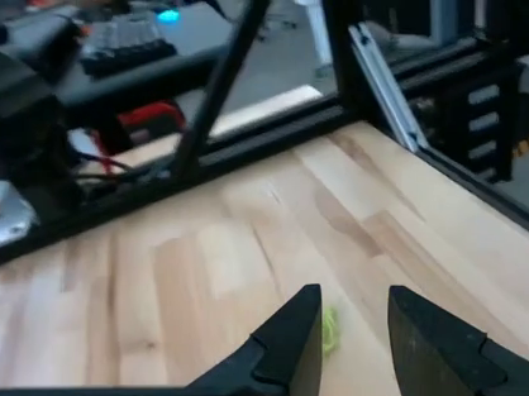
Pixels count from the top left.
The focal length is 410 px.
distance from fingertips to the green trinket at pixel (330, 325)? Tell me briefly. Measured at the fingertips, my distance to the green trinket at pixel (330, 325) is 6.5 in.
